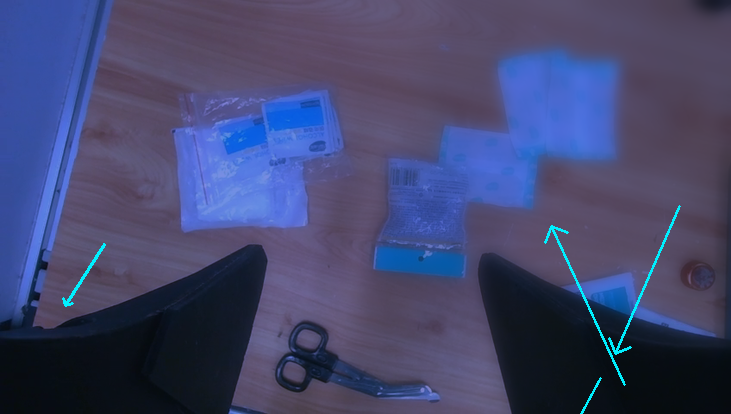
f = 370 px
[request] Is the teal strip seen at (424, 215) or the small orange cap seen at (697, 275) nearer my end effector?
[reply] teal strip
